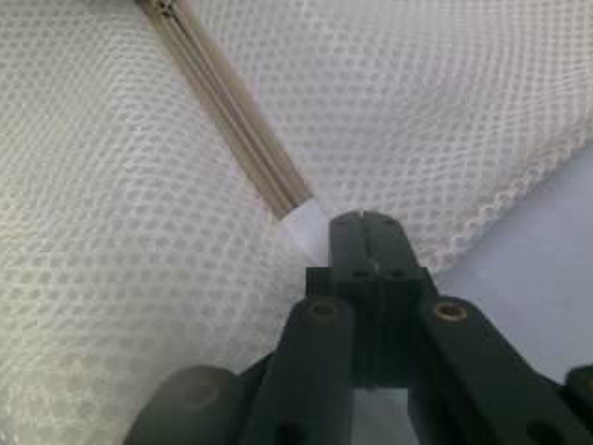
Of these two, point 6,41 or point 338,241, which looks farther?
point 6,41

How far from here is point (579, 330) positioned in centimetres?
10.3

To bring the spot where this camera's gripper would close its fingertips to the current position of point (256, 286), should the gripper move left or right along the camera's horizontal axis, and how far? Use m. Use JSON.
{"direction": "left", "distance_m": 0.026}

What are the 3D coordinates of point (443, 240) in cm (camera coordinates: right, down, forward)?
(3.5, 0.4, 9.3)

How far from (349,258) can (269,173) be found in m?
0.04

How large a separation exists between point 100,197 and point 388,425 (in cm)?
8.5

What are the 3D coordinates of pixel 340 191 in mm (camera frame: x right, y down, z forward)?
(12, -8, 105)

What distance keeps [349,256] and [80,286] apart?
0.06 meters

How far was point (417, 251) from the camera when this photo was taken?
93 millimetres

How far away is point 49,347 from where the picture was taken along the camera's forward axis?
0.08 meters

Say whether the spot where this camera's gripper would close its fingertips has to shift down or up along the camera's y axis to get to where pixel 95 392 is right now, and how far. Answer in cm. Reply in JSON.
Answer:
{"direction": "down", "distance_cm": 2.4}

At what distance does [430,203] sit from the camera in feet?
0.32

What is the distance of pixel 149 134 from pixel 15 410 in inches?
2.50

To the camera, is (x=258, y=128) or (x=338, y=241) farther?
(x=258, y=128)

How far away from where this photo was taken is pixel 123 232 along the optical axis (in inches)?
3.57

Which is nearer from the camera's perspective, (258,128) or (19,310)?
(19,310)

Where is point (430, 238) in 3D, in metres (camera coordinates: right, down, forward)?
(0.032, 0.004, 0.094)

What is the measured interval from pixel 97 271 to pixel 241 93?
0.216 feet

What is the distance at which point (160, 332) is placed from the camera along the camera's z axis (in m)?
0.08

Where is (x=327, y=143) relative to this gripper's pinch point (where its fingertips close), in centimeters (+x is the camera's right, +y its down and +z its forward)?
(-0.8, -2.8, 0.0)

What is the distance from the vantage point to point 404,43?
0.396 ft

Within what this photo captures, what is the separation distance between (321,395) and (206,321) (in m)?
0.04

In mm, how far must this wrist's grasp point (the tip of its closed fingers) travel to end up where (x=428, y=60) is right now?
61

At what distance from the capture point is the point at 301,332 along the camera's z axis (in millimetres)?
61

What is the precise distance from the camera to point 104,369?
77mm
